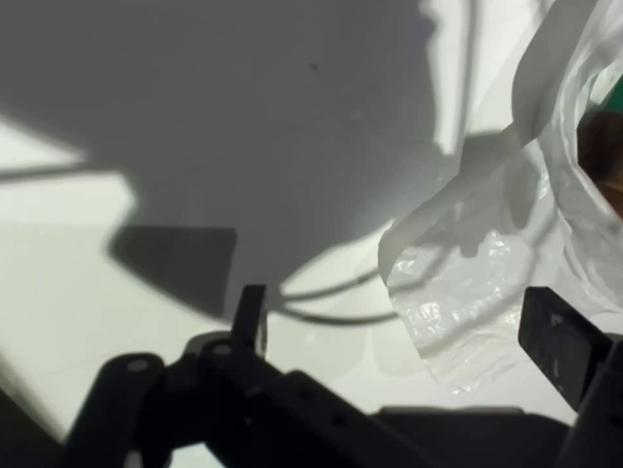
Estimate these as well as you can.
Which of these two is further from the camera: the crinkled plastic bag at pixel [466, 286], the white table at pixel [64, 286]? The crinkled plastic bag sits farther back.
Tell me which of pixel [278, 385] and pixel [259, 260] sits nearer to the lens. Pixel [278, 385] is nearer the lens.
Quick one: depth of pixel [79, 209]? Its depth is about 18.8 cm.
distance camera pixel [306, 324] Estimated at 24.8 cm.
Report the depth value at pixel [213, 139]. The camera is 18.9 cm from pixel [213, 139].
Say the depth of pixel [409, 138]. It's about 21.3 cm away.
From the camera, how far is pixel [63, 354]? The depth is 21.7 cm.
